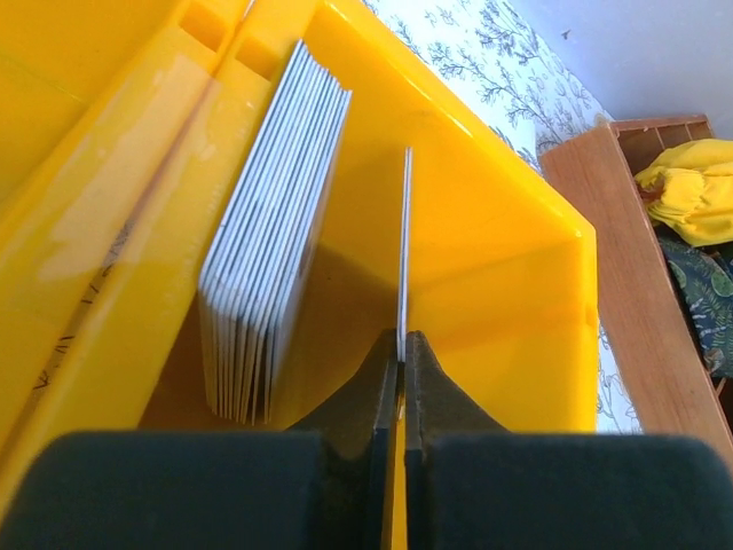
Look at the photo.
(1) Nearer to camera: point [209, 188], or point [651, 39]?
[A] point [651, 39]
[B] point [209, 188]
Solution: [B] point [209, 188]
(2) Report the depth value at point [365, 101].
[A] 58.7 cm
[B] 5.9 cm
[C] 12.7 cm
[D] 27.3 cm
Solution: [C] 12.7 cm
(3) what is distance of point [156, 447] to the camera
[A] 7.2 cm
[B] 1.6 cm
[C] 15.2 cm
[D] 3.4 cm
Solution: [D] 3.4 cm
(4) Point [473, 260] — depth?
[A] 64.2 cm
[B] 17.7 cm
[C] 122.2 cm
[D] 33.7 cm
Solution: [B] 17.7 cm
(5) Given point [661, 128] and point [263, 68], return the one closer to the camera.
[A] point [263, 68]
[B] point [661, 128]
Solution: [A] point [263, 68]
